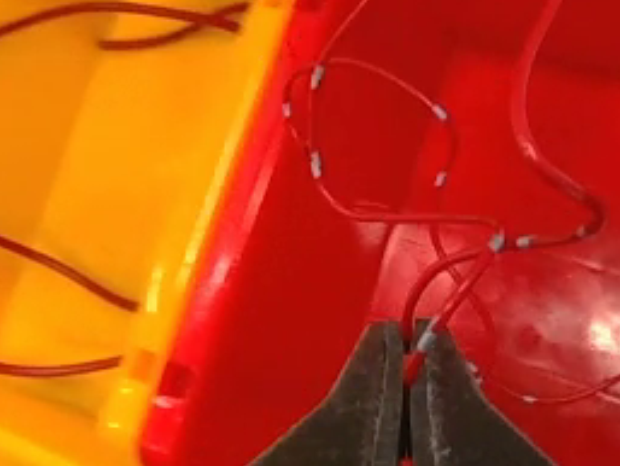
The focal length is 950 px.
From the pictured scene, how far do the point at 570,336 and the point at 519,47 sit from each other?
0.081 metres

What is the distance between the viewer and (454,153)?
272 mm

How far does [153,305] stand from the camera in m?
0.215

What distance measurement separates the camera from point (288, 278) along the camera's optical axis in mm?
226

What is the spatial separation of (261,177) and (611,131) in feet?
0.349

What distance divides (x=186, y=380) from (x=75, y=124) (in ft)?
0.492

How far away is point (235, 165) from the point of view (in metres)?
0.214

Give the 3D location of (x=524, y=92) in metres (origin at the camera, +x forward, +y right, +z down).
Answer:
(0.264, 0.061, -0.040)

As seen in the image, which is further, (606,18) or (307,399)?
(307,399)

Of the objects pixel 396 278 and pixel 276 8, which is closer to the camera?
pixel 276 8

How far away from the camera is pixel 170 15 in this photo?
0.302m

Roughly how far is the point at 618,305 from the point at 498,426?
0.523ft

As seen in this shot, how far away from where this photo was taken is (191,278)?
0.211 m

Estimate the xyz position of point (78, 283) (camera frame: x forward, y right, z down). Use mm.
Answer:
(311, -73, 16)

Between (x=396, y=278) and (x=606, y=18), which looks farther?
(x=396, y=278)

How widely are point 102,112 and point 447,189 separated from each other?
12.5cm

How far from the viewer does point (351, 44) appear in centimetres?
22.2

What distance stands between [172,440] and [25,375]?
0.095 m

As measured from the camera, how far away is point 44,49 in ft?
1.012

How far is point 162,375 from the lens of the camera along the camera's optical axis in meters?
0.209

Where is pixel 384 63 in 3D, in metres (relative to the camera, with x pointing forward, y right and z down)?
(0.241, 0.019, -0.043)
